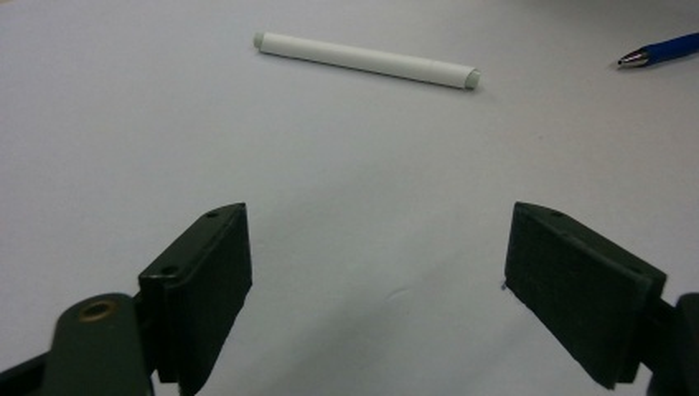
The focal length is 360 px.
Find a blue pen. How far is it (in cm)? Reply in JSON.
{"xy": [658, 51], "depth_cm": 22.1}
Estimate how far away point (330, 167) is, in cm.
18.5
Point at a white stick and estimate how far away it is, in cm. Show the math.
Pixel: (368, 58)
Opposite edges: (255, 40), (479, 80)
Apparent size = sqrt((479 - 255)^2 + (80 - 40)^2) = 228 px
Actual size: about 14.7 cm
Depth = focal length * actual size / apparent size = 360 * 14.7 / 228 = 23.2 cm
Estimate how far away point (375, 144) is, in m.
0.19
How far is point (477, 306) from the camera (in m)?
0.14
